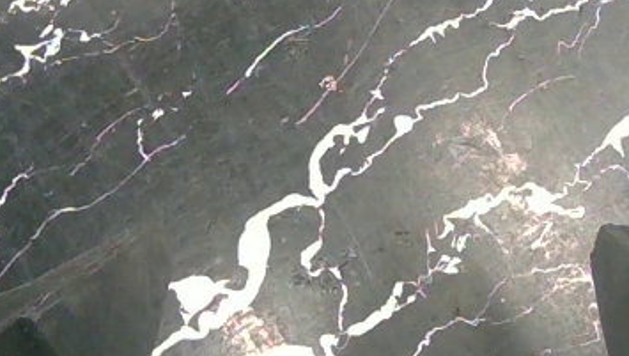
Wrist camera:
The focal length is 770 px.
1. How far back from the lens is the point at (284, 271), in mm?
Somewhere near 281 mm.
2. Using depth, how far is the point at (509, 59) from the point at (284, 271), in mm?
Roughly 113 mm.
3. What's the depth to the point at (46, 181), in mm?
Roughly 303 mm.
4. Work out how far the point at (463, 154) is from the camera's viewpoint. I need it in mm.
It's 276 mm away.
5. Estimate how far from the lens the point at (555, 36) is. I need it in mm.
Close to 276 mm.
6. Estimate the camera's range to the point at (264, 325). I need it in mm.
280 mm or so.
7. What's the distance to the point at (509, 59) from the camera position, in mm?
Estimated at 278 mm.
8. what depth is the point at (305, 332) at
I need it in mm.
It's 277 mm away.
